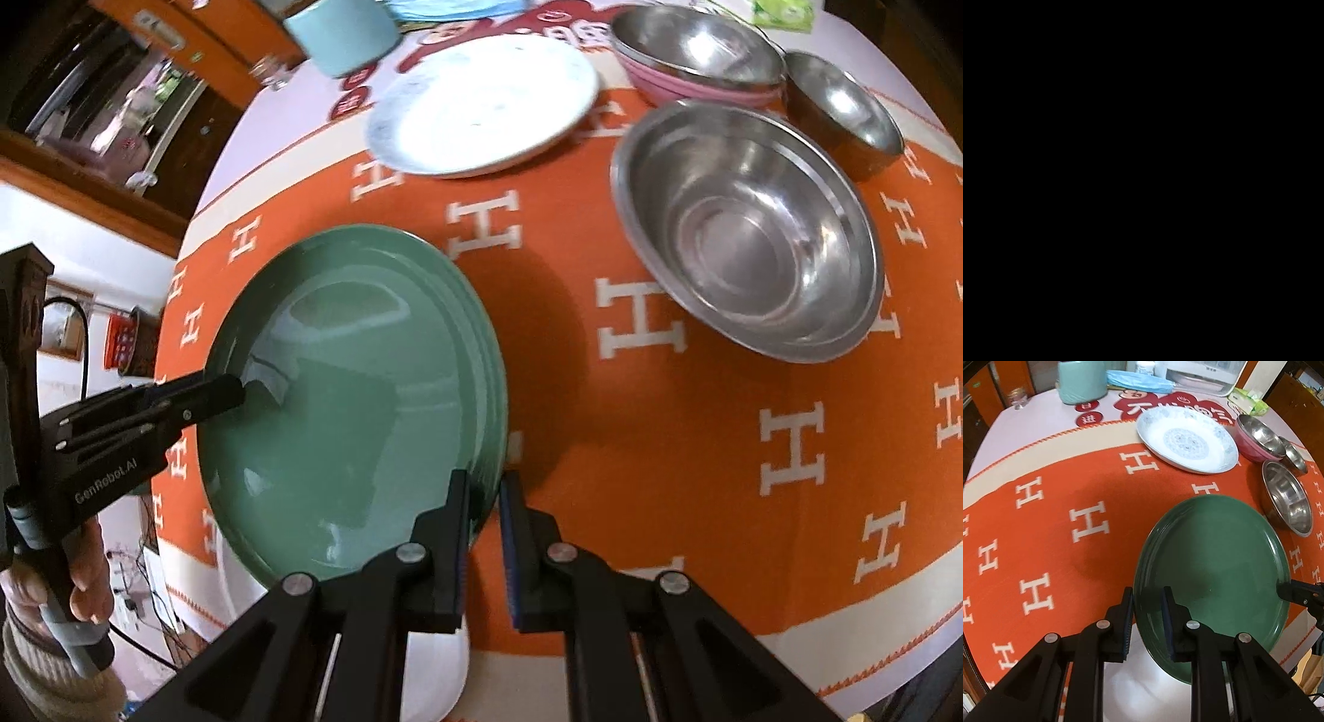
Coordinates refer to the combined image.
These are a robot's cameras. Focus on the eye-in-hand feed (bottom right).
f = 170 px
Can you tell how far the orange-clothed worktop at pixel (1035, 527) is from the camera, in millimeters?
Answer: around 194 millimeters
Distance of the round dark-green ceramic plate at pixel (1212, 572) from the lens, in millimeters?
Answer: around 144 millimeters
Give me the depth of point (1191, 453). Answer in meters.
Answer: around 0.249 meters
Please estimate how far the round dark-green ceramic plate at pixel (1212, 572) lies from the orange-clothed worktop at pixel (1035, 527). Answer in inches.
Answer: around 8.6 inches
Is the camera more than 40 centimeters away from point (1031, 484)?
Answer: no
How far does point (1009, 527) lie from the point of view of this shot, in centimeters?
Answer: around 19.0 centimeters
